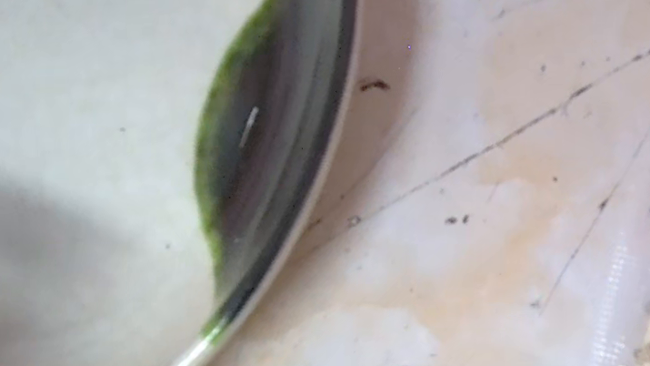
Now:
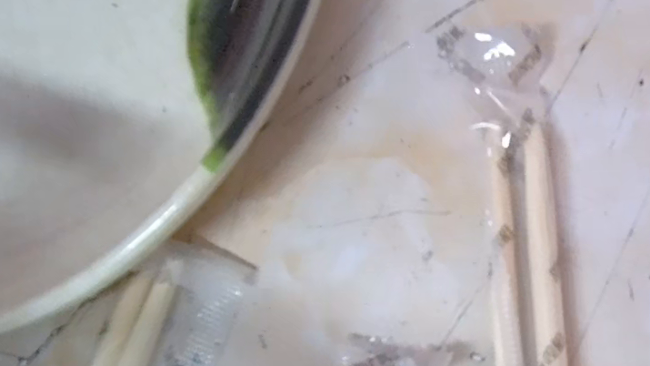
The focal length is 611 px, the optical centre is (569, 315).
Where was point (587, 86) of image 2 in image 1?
[606, 248]
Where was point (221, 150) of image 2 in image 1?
[224, 305]
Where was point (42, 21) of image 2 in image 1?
[49, 139]
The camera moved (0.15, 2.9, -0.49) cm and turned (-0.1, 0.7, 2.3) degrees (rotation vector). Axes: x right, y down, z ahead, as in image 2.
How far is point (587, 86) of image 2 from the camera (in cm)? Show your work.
Match in image 1: (606, 248)
Lens distortion: small, but non-square pixels can throw off triangulation
Depth ~ 11.8 cm
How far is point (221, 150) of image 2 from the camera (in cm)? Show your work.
Match in image 1: (224, 305)
Lens distortion: small, but non-square pixels can throw off triangulation
Depth ~ 11.3 cm
